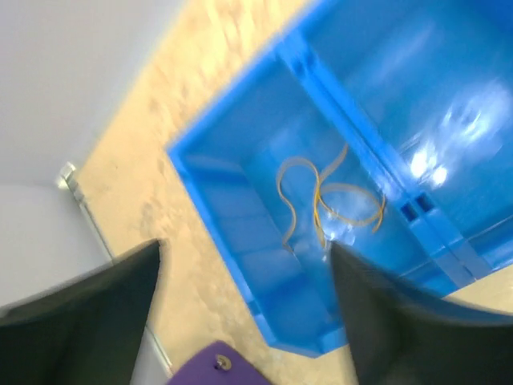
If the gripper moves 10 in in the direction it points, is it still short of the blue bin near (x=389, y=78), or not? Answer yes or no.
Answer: No
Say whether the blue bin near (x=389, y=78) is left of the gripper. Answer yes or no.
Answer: No
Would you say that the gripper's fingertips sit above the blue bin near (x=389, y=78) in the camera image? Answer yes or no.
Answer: No
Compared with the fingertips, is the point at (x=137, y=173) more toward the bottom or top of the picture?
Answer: Top
